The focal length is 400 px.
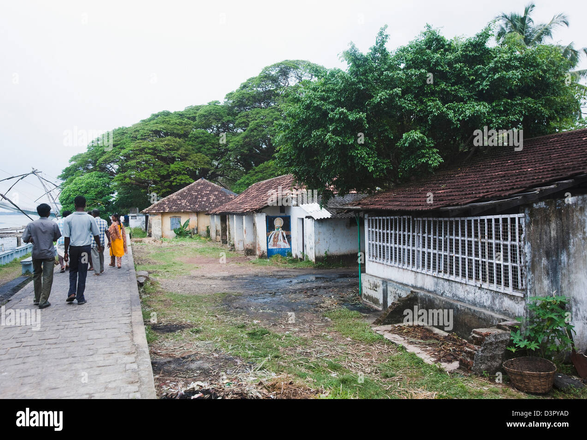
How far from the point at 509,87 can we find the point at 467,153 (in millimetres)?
1780

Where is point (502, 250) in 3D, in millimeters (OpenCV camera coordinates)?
(3274, 480, 6307)

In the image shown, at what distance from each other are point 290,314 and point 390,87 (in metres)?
6.17

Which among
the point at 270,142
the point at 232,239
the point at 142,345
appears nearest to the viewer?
the point at 142,345

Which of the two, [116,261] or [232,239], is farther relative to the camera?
[232,239]

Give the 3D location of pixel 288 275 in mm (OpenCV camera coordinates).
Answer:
(-194, 2088, 15257)

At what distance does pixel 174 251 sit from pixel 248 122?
15.4 metres

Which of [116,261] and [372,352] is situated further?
[116,261]

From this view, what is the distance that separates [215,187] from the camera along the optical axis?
115 feet

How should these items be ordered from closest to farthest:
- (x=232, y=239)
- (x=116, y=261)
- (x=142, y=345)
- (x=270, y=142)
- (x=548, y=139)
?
(x=142, y=345) < (x=548, y=139) < (x=116, y=261) < (x=232, y=239) < (x=270, y=142)

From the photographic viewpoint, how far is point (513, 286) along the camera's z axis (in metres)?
6.11

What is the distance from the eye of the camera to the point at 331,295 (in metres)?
11.4

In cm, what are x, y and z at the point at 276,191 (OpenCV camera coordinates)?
(-89, -151, 2104)

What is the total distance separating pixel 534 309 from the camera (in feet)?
18.0

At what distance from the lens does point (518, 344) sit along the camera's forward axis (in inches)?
215

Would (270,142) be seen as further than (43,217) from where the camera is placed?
Yes

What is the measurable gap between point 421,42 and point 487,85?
6.84ft

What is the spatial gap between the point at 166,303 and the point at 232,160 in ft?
93.8

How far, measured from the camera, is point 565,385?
5.12m

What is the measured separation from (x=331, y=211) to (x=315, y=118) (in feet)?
20.1

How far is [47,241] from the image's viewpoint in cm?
724

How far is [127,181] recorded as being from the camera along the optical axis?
3611 centimetres

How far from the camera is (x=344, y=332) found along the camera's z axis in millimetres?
7835
